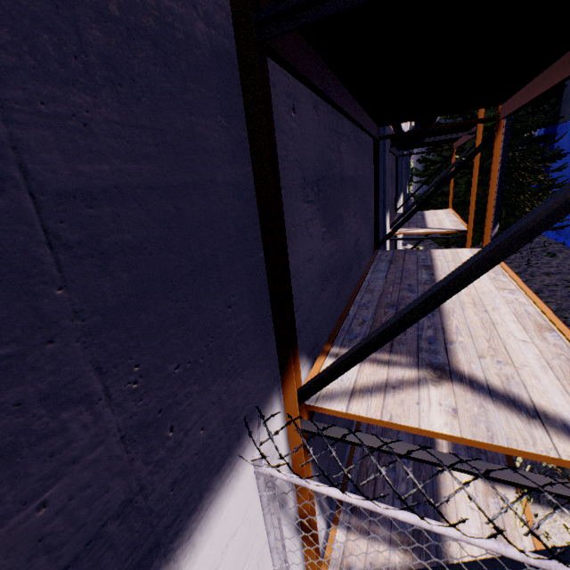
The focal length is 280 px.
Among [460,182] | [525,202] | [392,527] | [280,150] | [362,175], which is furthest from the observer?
[460,182]

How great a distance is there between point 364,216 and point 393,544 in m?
4.14

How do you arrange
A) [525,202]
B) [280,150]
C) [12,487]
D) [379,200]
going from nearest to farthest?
[12,487] < [280,150] < [379,200] < [525,202]

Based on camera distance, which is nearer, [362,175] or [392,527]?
[392,527]

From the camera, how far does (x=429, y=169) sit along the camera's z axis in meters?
15.9

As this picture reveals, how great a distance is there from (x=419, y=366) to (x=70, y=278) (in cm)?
217

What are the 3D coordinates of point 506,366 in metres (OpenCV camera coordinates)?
(1.56, 0.57, 2.01)

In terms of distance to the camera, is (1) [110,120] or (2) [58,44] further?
(1) [110,120]

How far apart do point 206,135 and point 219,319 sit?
74cm

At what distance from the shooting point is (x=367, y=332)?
105 inches

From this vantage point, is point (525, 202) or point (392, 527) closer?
point (392, 527)

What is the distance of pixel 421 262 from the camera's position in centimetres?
455

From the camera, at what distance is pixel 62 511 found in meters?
0.69

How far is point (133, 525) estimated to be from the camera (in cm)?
88

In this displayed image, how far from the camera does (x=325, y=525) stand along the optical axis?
303 cm

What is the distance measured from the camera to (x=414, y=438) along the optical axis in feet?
12.6

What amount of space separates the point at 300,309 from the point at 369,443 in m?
0.96

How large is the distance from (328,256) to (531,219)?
5.96 ft

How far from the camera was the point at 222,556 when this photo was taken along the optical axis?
131 centimetres

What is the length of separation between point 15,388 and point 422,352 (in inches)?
93.8

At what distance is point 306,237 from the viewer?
2205mm

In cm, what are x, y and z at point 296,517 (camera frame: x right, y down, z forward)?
(9, 180, 220)

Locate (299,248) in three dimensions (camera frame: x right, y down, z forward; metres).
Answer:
(0.11, -0.27, 2.08)
